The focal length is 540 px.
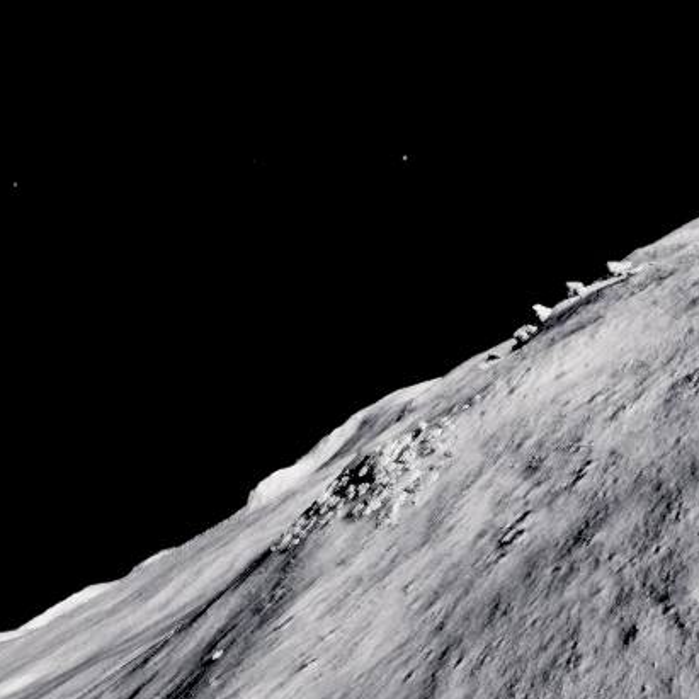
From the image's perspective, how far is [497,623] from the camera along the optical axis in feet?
43.7

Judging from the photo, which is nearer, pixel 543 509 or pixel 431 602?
pixel 431 602

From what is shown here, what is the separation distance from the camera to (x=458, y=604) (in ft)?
50.5

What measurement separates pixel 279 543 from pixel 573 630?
29704 mm

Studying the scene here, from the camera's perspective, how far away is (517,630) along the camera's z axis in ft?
41.1

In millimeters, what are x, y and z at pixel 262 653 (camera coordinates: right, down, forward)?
(-3487, 12338, 20505)

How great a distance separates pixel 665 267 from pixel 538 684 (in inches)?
2002

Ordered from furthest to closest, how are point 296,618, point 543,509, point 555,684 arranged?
point 296,618 → point 543,509 → point 555,684

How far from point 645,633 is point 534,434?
588 inches

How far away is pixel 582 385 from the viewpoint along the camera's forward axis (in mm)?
26715

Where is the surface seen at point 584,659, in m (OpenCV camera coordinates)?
(4.80, 6.37, 10.41)

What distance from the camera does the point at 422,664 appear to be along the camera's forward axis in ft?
44.5

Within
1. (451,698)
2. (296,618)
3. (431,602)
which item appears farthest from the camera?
(296,618)

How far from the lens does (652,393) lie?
2127 centimetres

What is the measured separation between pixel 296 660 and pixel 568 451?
510 inches

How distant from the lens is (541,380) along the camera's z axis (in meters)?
30.5

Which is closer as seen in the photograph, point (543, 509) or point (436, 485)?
point (543, 509)

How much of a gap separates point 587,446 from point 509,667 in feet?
36.1

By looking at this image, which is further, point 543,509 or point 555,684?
point 543,509

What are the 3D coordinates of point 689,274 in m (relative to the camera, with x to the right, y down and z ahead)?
(23.79, -4.86, 39.01)

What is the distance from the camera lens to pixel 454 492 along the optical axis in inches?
964

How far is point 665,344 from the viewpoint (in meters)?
25.6

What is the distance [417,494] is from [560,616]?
15.2 metres
